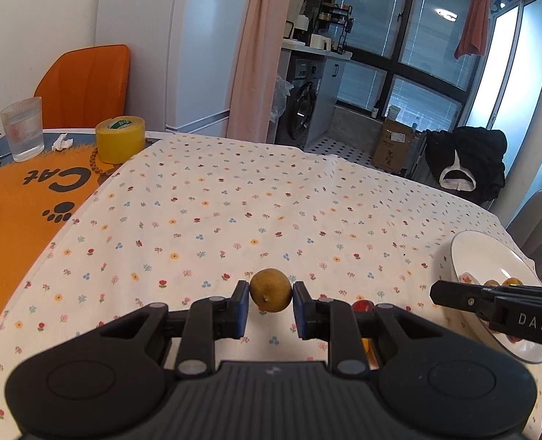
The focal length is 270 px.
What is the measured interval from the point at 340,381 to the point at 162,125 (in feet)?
3.128

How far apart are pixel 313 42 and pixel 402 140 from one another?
1170 millimetres

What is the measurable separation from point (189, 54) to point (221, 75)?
0.206 m

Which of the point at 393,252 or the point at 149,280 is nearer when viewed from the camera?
the point at 149,280

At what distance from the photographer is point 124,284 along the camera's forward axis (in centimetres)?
18.5

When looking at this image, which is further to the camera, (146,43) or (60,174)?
(146,43)

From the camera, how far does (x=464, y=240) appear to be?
281 millimetres

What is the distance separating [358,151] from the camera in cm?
257.8

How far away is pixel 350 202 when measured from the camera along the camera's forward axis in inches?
14.26

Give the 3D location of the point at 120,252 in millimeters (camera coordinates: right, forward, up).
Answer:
(-128, 205, -28)

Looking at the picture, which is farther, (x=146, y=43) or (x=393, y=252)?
(x=146, y=43)

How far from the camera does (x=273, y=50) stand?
3.338ft

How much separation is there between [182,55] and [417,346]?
0.911 metres

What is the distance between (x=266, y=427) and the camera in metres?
0.041

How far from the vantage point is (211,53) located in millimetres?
814

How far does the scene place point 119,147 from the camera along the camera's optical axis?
1.106 ft

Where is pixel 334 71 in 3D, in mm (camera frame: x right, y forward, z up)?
(549, 2077, 1294)

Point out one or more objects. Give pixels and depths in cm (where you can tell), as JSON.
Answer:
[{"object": "yellow tape roll", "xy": [120, 139], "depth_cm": 33.3}, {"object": "flowered tablecloth", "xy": [239, 206], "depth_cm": 31.1}, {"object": "glass", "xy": [22, 133]}, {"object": "small red fruit", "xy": [363, 304]}, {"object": "orange chair", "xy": [85, 82], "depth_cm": 72.1}, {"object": "orange mat", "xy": [16, 199]}]
